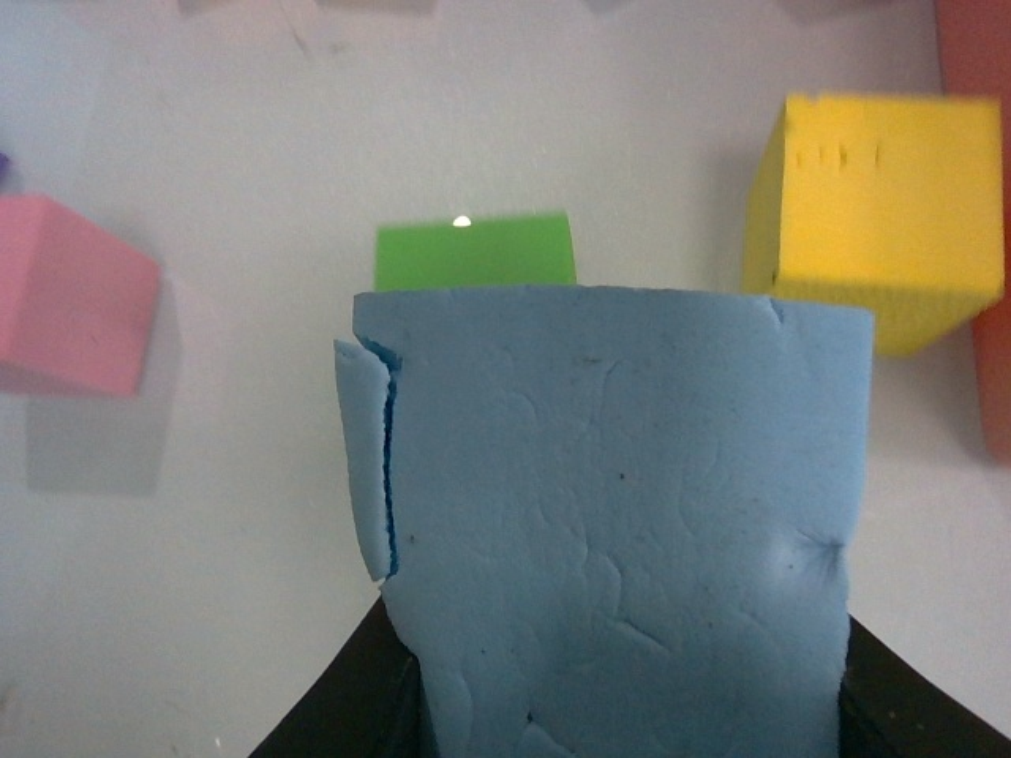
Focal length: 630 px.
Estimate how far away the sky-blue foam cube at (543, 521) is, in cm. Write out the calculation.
Real size ≈ 5.6 cm
Edge pixels: (354, 521), (855, 521)
Apparent size = 855 - 354 = 501 px
Distance = focal length × real size / apparent size = 630 × 5.6 / 501 = 7.0 cm
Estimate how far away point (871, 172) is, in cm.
18.3
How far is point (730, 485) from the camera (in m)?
0.066
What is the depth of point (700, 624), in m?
0.066
